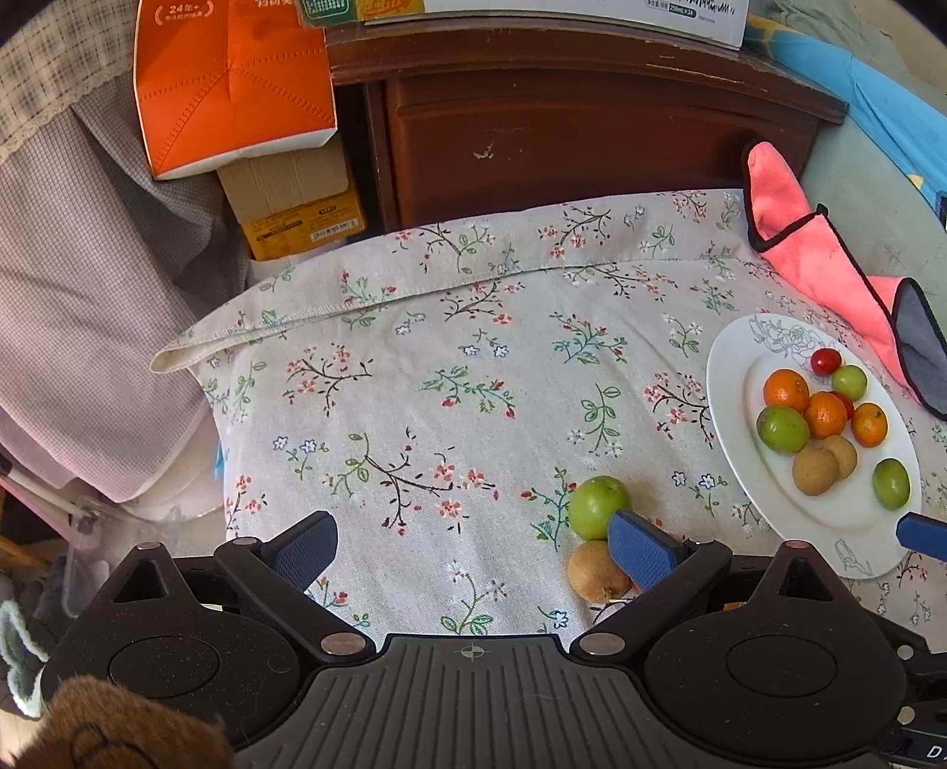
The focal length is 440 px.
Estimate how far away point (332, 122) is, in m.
0.299
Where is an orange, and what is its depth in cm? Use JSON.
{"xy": [784, 388], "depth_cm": 22.7}
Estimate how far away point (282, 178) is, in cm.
35.8
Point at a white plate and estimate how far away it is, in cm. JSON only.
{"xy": [770, 343], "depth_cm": 27.5}
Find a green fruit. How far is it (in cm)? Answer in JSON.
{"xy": [603, 495], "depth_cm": 19.2}
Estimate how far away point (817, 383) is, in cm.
26.3
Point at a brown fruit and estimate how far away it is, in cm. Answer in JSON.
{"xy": [593, 575], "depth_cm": 17.9}
